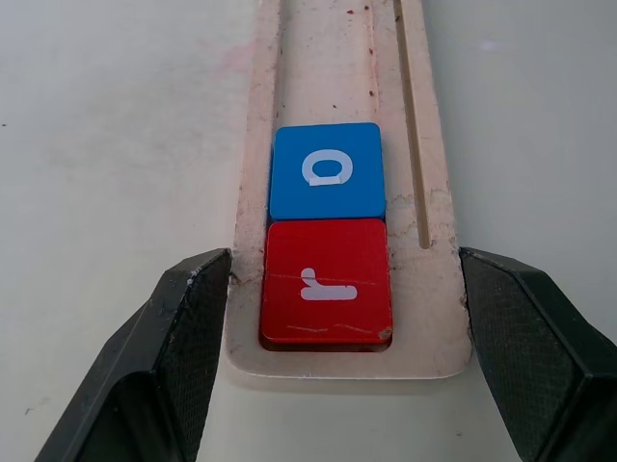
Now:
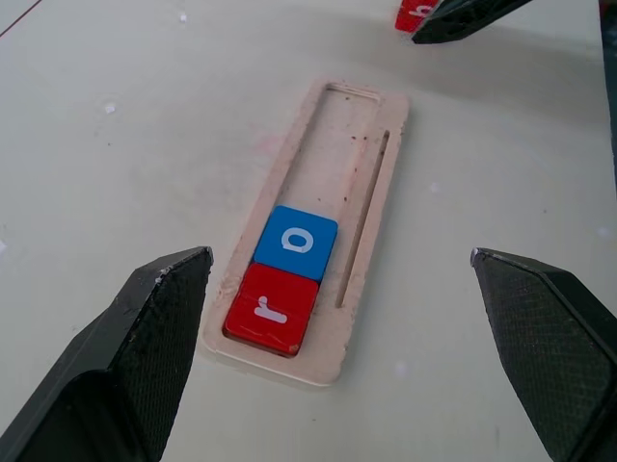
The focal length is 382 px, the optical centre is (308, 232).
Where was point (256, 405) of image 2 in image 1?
[356, 442]
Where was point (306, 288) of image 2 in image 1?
[367, 234]
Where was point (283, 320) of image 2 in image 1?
[352, 294]
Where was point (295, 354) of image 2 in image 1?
[389, 342]
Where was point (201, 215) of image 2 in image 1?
[172, 182]
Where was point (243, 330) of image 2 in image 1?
[294, 331]
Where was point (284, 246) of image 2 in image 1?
[311, 183]
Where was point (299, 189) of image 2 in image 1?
[300, 101]
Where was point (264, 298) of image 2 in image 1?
[309, 271]
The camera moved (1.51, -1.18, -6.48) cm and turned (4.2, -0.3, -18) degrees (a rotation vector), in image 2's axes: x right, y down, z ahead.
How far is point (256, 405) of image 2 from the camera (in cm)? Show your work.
Same point in image 1: (356, 442)
Lens distortion: small
Corrected for the turn = (356, 442) rotated by (-4.2, 0.3, 18) degrees = (285, 485)
Disparity in y = 485 − 405 = 80 px
Pixels from centre = 485 − 232 = 253 px
Depth = (focal length × move down − pixels from centre × move ahead) ÷ disparity = (382 × (-1.18) − 253 × (-6.48)) ÷ 80 = (-450.76 − (-1639.44)) ÷ 80 = 1188.68 ÷ 80 = 14.9 cm
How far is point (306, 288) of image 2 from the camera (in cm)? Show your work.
Same point in image 1: (367, 234)
Lens distortion: small
Corrected for the turn = (367, 234) rotated by (-4.2, 0.3, 18) degrees = (361, 280)
Disparity in x = 361 − 306 = 55 px
Pixels from centre = 361 − 308 = 53 px
Depth = (focal length × move right − pixels from centre × move ahead) ÷ disparity = (382 × 1.51 − 53 × (-6.48)) ÷ 55 = (576.82 − (-343.44)) ÷ 55 = 920.26 ÷ 55 = 16.7 cm
